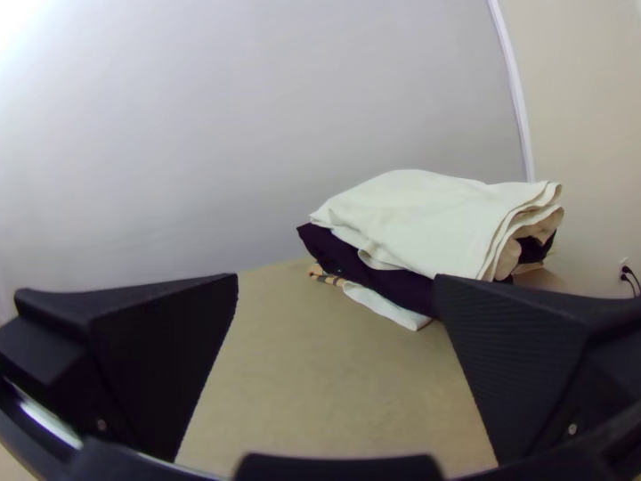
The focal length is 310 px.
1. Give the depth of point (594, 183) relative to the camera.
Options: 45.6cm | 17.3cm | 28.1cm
45.6cm
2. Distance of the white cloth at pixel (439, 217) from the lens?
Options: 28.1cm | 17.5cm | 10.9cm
28.1cm
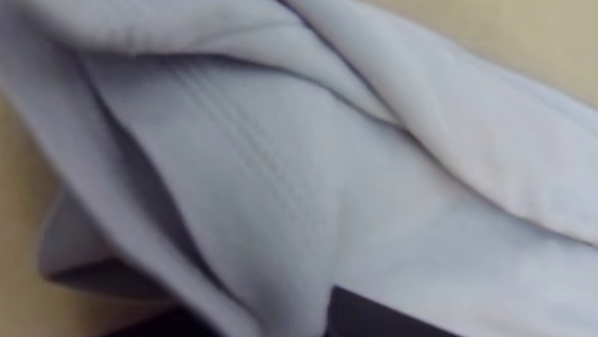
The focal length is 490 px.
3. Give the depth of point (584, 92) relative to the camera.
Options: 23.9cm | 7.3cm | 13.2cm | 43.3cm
23.9cm
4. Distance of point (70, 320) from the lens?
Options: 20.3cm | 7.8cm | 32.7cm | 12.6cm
12.6cm
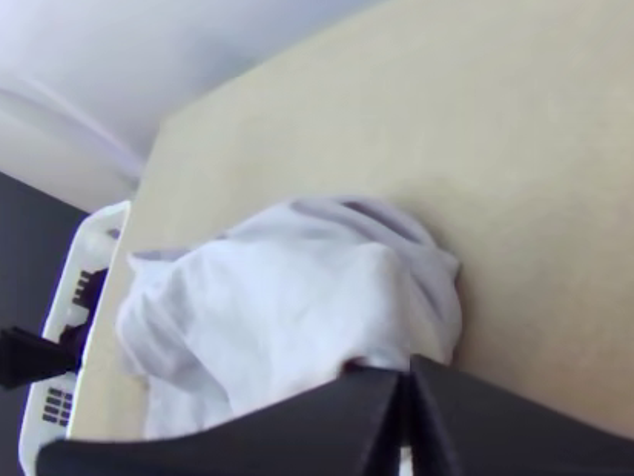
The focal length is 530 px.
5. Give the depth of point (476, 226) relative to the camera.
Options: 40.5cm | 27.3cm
27.3cm
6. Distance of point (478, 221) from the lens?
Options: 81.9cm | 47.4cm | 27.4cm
27.4cm
